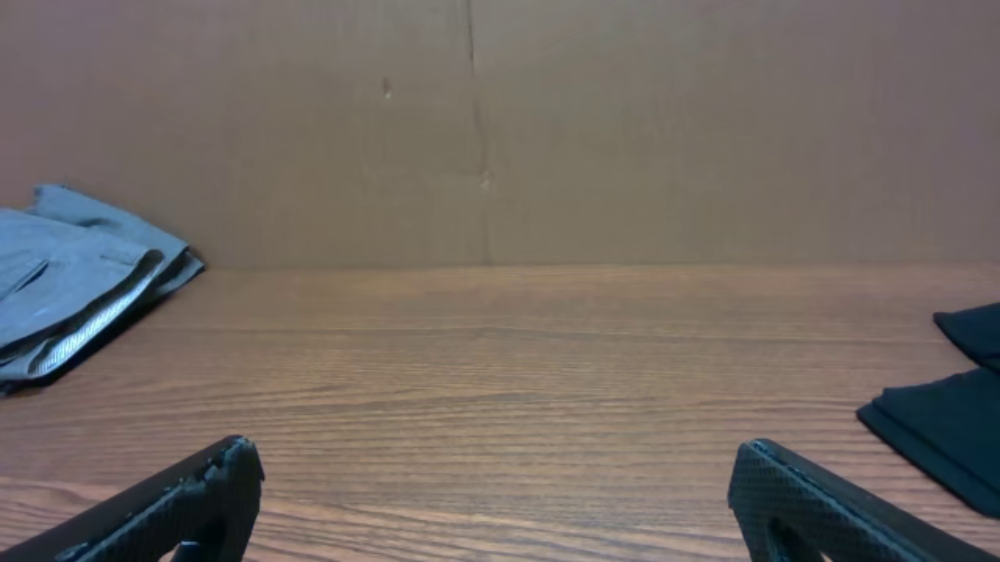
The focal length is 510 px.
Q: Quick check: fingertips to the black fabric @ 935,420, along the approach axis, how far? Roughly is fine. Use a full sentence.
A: The fingertips would come level with the black fabric @ 935,420 after a forward move of 0.20 m.
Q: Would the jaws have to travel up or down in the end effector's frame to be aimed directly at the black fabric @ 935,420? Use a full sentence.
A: In the end effector's frame, the vertical direction toward the black fabric @ 935,420 is down.
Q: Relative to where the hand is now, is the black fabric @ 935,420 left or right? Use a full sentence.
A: Relative to the gripper, the black fabric @ 935,420 is on the right.
